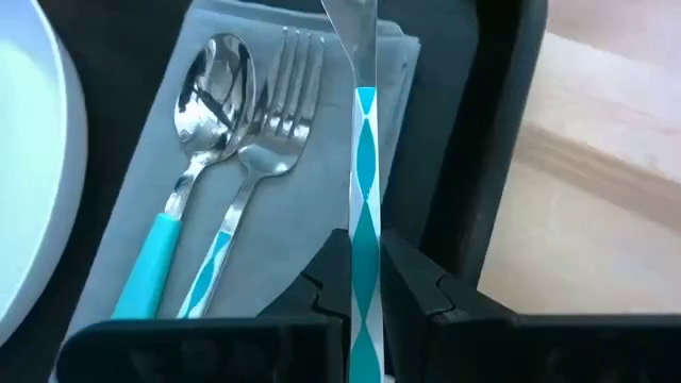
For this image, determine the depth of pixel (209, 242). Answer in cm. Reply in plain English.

Pixel (209, 242) is at a depth of 15.2 centimetres.

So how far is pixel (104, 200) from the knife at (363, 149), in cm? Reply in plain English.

As the crow flies, pixel (104, 200) to the knife at (363, 149) is 14.3 centimetres.

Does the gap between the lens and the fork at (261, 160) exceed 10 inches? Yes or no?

No

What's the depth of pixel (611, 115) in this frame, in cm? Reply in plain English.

The estimated depth of pixel (611, 115) from the camera is 14.0 centimetres.

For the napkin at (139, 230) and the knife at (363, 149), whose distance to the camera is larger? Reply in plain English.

Comparing the napkin at (139, 230) with the knife at (363, 149), the object at greater depth is the napkin.

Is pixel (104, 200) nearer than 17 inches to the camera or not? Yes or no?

Yes

